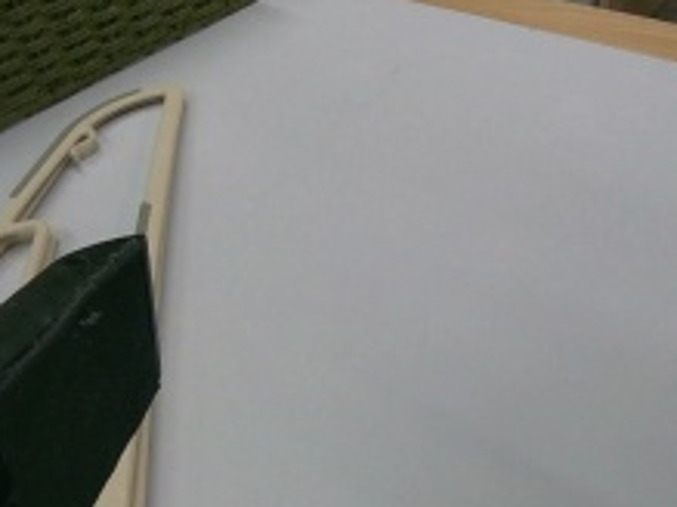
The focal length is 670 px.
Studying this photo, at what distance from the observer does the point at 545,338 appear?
0.27m

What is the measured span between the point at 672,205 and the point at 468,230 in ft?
0.32

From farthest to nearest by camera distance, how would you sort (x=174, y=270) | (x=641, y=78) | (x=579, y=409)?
(x=641, y=78), (x=174, y=270), (x=579, y=409)

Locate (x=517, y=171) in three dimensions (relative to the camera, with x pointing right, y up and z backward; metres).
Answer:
(0.094, 0.043, -0.345)

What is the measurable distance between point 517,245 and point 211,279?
5.60 inches

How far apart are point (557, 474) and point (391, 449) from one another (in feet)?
0.19

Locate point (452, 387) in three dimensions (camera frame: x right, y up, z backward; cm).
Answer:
(4.4, -5.1, -25.5)

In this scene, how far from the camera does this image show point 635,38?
46.8 cm

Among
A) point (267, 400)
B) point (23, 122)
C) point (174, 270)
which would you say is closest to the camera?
point (267, 400)

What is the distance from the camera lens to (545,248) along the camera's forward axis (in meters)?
0.30

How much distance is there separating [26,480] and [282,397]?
19.8 centimetres

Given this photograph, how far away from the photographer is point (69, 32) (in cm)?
45.1

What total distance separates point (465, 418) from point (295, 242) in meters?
0.13

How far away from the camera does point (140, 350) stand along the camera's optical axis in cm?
9.3

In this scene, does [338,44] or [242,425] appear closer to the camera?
[242,425]

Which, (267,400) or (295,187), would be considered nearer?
(267,400)

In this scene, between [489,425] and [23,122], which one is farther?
[23,122]

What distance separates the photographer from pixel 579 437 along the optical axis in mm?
232

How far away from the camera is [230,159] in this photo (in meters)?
0.39

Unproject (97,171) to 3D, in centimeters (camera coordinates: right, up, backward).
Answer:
(-13.9, 4.8, -39.8)

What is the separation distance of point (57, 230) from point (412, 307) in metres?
0.20

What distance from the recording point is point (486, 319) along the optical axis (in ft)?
0.91

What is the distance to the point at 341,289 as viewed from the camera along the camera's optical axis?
0.988 feet
